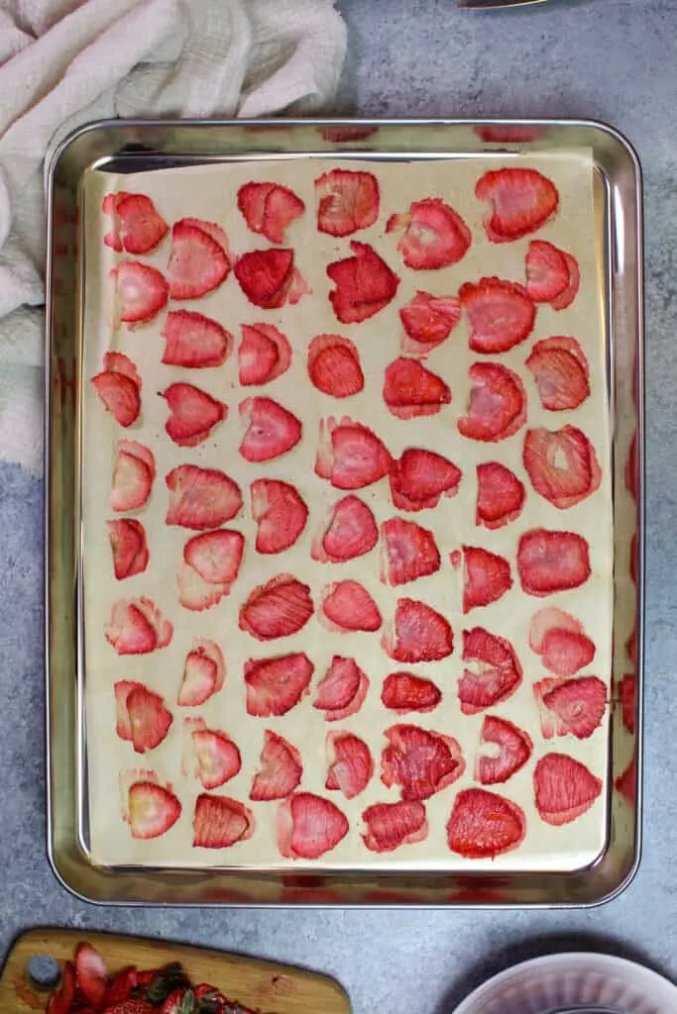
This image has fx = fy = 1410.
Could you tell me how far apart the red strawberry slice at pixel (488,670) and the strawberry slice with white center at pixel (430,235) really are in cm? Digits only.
22.7

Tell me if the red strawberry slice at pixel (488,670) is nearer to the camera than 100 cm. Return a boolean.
True

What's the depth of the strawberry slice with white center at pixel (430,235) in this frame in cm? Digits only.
72.6

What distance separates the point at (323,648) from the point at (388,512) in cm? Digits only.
7.8

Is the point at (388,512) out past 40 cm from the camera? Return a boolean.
True

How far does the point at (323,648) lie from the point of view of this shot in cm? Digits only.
73.0

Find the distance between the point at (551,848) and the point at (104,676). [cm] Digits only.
24.9

